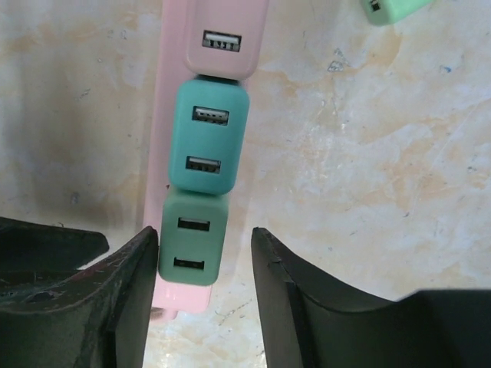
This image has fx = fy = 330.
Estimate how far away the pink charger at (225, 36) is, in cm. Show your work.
True size ≈ 2.5 cm
Endpoints: (184, 32), (261, 41)
Size in the image = √((261 - 184)² + (41 - 32)²) = 78 px
Depth = focal length × true size / size in the image = 330 × 2.5 / 78 = 10.6 cm
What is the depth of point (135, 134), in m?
0.193
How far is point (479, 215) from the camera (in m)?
0.201
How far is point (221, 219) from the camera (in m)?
0.130
